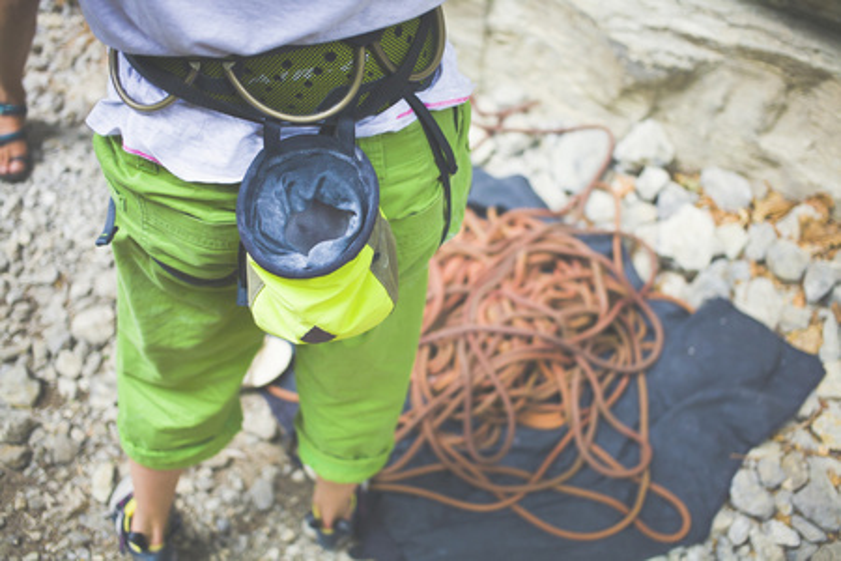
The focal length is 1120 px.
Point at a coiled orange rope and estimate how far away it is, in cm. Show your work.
Position in the image: (533, 363)
Edges: (529, 131), (541, 528)
Size in pixels = √((541 - 529)² + (528 - 131)²) = 397 px
Physical size ≈ 67.1 cm
Depth = focal length · physical size / size in pixels = 1120 · 67.1 / 397 = 189.3 cm
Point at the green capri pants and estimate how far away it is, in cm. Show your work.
Position in the image: (225, 337)
Edges: (116, 363), (460, 221)
Size in pixels = √((460 - 116)² + (363 - 221)²) = 372 px
Physical size ≈ 42.7 cm
Depth = focal length · physical size / size in pixels = 1120 · 42.7 / 372 = 128.6 cm
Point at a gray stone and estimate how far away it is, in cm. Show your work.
Position in the image: (645, 146)
Edges: (613, 156), (669, 141)
Size in pixels = √((669 - 613)² + (156 - 141)²) = 58 px
Physical size ≈ 10.9 cm
Depth = focal length · physical size / size in pixels = 1120 · 10.9 / 58 = 210.5 cm
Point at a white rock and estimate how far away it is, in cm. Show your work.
Position in the image: (688, 238)
Edges: (686, 206), (688, 270)
Size in pixels = √((688 - 686)² + (270 - 206)²) = 64 px
Physical size ≈ 11.3 cm
Depth = focal length · physical size / size in pixels = 1120 · 11.3 / 64 = 197.8 cm
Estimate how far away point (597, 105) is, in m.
2.17
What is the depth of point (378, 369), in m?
1.33
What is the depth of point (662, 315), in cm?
195.5
